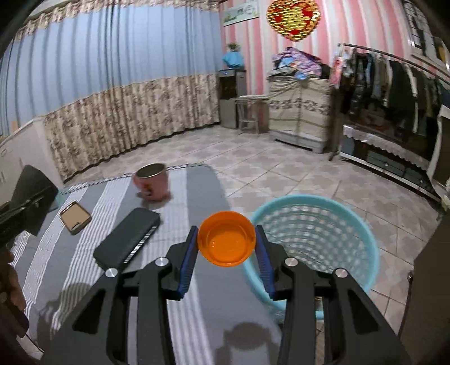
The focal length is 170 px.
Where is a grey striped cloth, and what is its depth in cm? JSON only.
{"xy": [197, 202], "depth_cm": 37.6}
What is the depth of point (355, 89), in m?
1.11
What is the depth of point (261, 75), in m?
2.30
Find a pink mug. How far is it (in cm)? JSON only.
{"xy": [153, 182], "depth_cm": 35.2}
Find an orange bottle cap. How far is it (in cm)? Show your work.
Location: (226, 239)
Edge pixels: (226, 210), (226, 267)
Span in the image = 267 - 210 = 57 px
Actual span ≈ 3.7 cm
Distance = focal length × actual span / span in the image = 170 × 3.7 / 57 = 11.0 cm
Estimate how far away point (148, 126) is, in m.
2.30
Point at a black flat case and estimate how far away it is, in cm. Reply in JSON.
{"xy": [128, 239], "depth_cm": 26.4}
